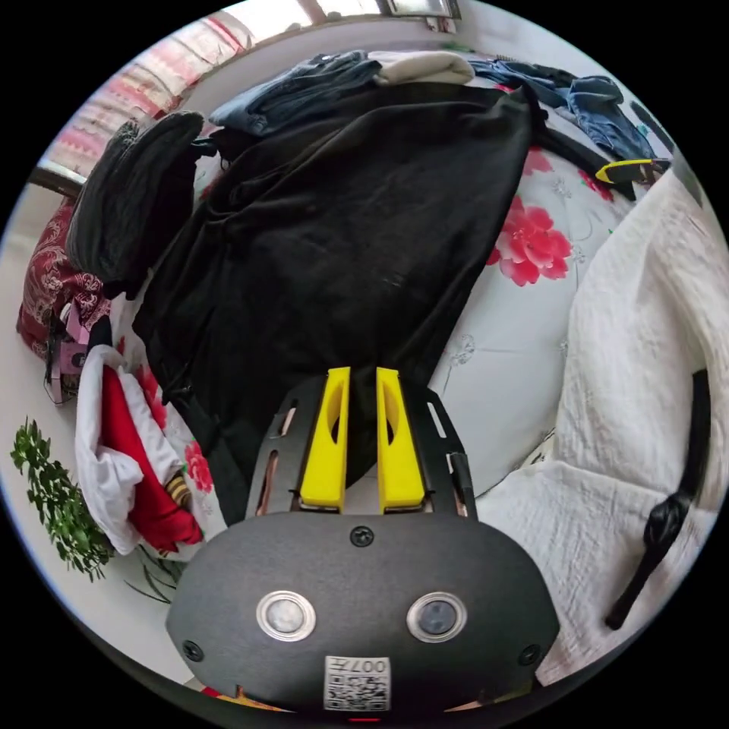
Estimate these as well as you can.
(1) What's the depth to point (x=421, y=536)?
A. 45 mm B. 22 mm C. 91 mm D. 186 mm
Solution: A.
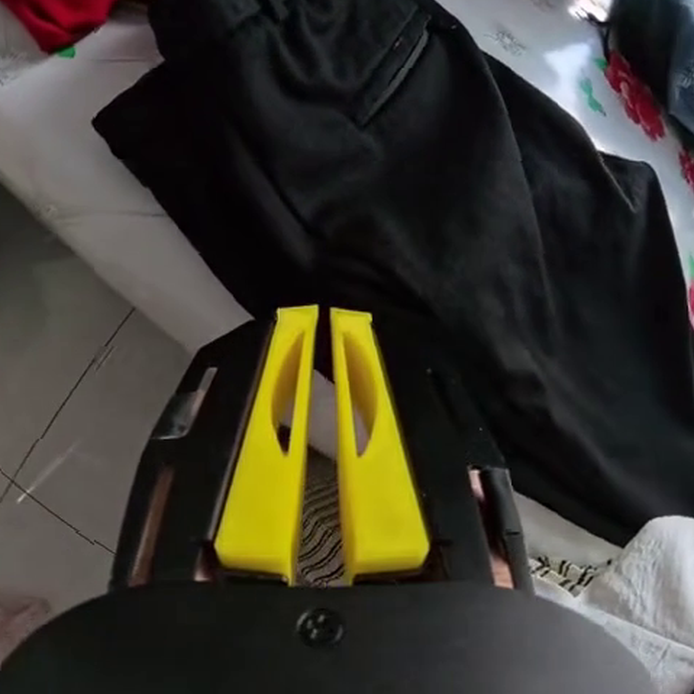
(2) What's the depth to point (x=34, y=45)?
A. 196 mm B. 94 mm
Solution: A.
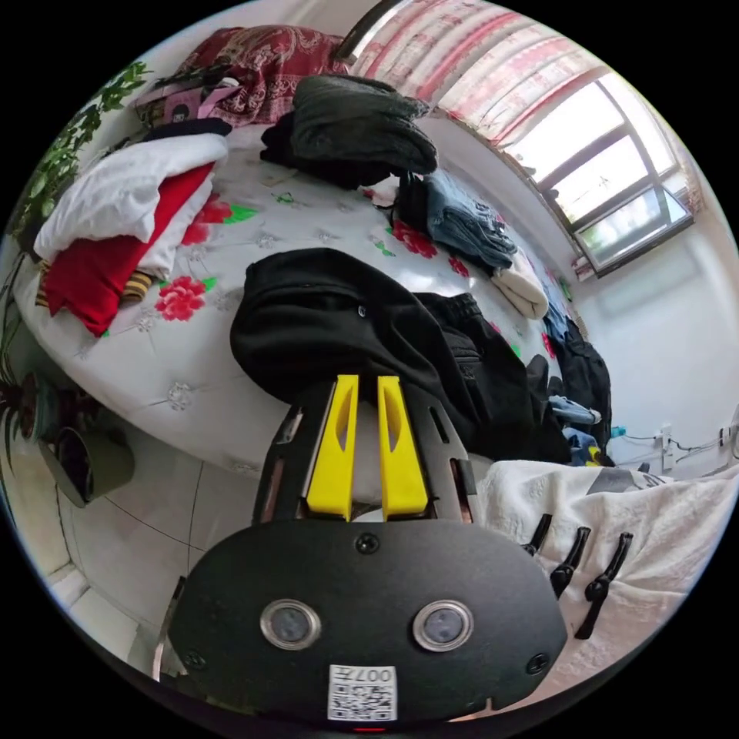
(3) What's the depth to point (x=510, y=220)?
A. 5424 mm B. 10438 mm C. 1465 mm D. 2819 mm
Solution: C.
